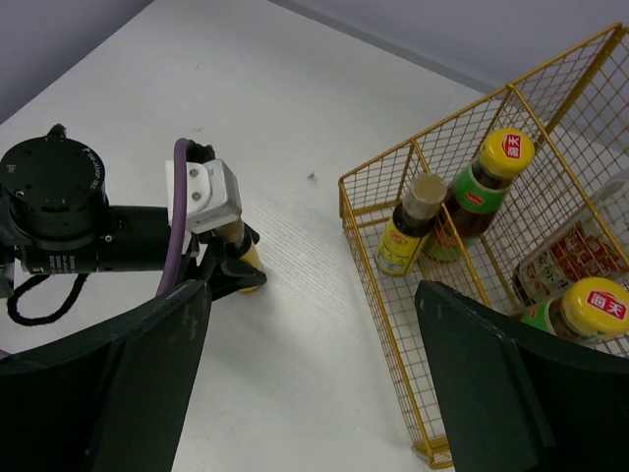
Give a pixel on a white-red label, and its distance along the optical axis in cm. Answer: 569,253, 30 cm
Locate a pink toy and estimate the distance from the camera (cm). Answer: Pink toy not visible
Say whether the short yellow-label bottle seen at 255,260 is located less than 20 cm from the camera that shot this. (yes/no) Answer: No
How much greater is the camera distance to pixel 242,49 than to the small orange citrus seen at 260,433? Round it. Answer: Small orange citrus not found
